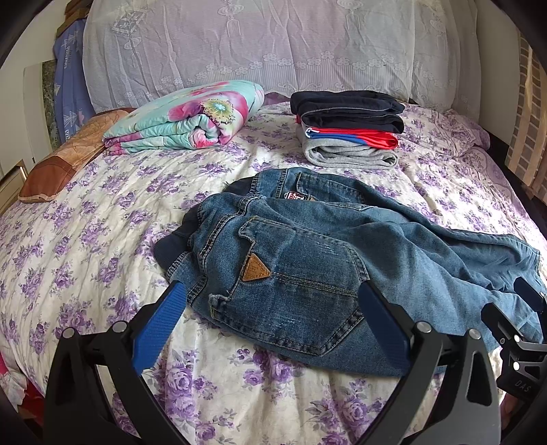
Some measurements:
Query: How far back from the lens is the surface at (431,105) (centimeters)?
Result: 57.6 centimetres
Query: In terms of distance to the camera, which is greater: the surface at (144,249) or the surface at (308,259)?
Result: the surface at (144,249)
Query: The surface at (419,253) is how far from the camera (centimeters)?
Result: 14.5 centimetres
Query: Looking at this photo, would you say the surface at (374,76) is nearer to the camera than the surface at (331,242)? Answer yes or no.
Result: no
Query: camera to the surface at (224,114) distance pls
(in centimeters)
Result: 43.5 centimetres
